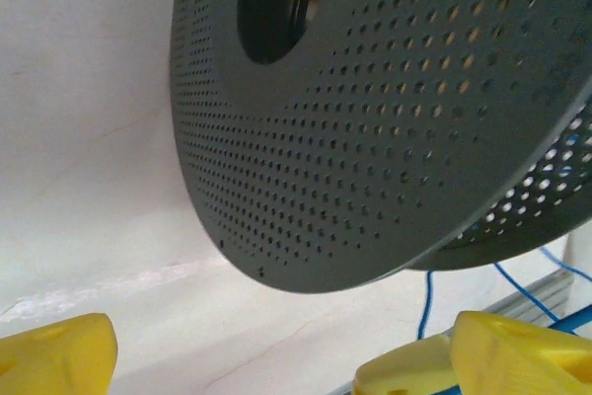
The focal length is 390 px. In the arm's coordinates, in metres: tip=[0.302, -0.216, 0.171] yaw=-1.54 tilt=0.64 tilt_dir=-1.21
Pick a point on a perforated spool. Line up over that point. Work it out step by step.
Perforated spool: pixel (355, 149)
Spot straight below the gripper: (125, 197)
Gap right in the image ≈ 0.020 m
Gap up in the image ≈ 0.042 m
Image right, in the arm's axes = (cos(yaw), sin(yaw)) = (cos(-1.54), sin(-1.54)) = (0.031, -1.000)
Image up, in the arm's axes = (-sin(yaw), cos(yaw)) = (1.000, 0.031)
Move = gap right × image right + gap up × image up = 0.020 × (0.031, -1.000) + 0.042 × (1.000, 0.031) = (0.043, -0.019) m
Target = tip + move = (0.302, -0.216) + (0.043, -0.019) = (0.345, -0.235) m
Length of the move = √(0.043² + (-0.019)²) = 0.047 m
Lined up already (within 0.02 m)? 0.047 ≥ 0.02, so no
